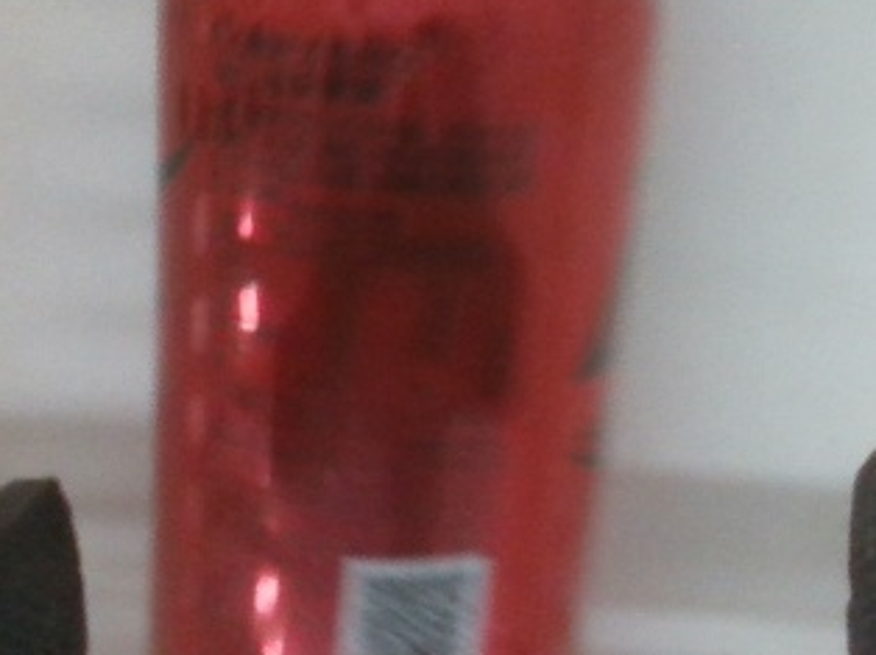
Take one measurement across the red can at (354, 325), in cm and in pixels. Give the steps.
True span ≈ 6.2 cm
Opposite edges: (162, 322), (608, 331)
Span in pixels = sqrt((608 - 162)^2 + (331 - 322)^2) = 446 px
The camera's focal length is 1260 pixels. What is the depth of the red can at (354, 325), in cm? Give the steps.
Depth = focal length * true span / span in pixels = 1260 * 6.2 / 446 = 17.5 cm
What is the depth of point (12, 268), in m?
0.18
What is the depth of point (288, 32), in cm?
15.3
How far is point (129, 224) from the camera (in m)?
0.18
